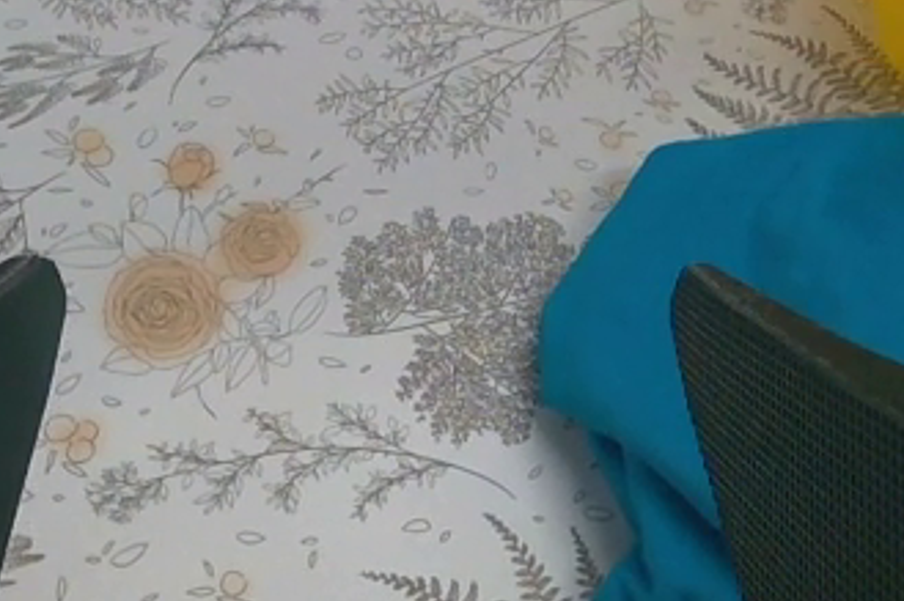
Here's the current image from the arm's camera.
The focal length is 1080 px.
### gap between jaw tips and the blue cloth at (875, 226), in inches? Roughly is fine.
It measures 11 in.

